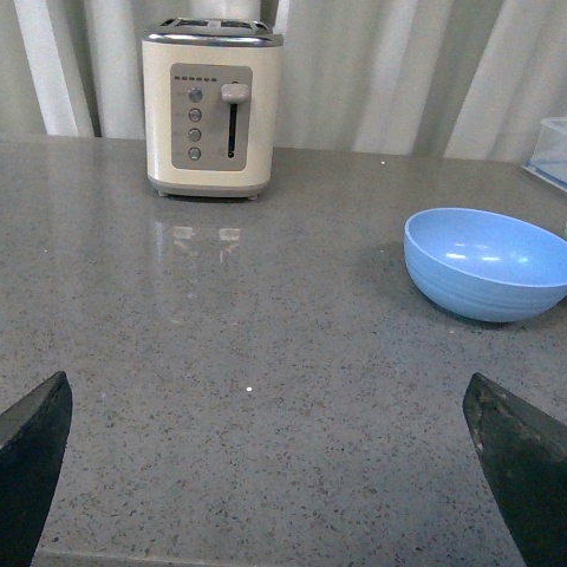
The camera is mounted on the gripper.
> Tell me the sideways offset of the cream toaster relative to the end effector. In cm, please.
1.7 to the left
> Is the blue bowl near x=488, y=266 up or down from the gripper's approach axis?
down
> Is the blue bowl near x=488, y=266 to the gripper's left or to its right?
right
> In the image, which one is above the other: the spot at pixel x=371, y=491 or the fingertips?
the fingertips
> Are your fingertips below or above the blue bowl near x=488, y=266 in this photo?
below
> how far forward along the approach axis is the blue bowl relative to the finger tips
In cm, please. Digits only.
30.0
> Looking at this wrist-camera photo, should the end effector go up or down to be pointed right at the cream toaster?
up
